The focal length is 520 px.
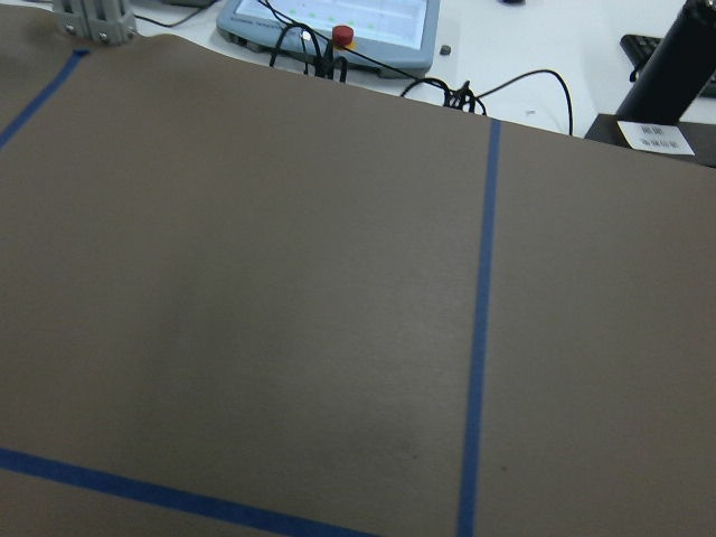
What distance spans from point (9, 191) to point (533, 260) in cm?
40.4

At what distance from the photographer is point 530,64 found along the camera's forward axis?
783mm

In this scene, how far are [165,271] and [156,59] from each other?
0.250 m

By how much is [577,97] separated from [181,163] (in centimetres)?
58.7

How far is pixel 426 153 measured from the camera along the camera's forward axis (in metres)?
0.472

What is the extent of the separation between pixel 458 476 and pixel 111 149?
0.361 m

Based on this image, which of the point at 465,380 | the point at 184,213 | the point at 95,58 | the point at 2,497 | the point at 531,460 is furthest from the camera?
the point at 95,58

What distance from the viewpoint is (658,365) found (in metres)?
0.372

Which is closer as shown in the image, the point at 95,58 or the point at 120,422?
the point at 120,422

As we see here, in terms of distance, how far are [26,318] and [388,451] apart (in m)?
0.242

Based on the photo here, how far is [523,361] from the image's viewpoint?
1.174 ft

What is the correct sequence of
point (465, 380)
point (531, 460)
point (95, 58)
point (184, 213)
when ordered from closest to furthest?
point (531, 460) → point (465, 380) → point (184, 213) → point (95, 58)

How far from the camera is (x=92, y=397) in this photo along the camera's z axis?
30.4 centimetres

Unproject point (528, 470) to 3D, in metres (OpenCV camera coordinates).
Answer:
(0.103, 0.124, 0.314)

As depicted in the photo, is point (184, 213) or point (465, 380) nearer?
point (465, 380)

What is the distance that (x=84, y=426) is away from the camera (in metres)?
0.294

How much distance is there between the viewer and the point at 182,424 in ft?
0.992

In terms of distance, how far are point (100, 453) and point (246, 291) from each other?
0.431ft

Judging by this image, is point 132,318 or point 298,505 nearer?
point 298,505

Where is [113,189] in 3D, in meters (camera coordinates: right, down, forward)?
(-0.189, -0.059, 0.398)

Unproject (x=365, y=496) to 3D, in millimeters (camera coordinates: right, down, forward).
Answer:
(3, 130, 293)

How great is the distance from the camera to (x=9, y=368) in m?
0.307

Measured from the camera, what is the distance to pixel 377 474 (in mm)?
301
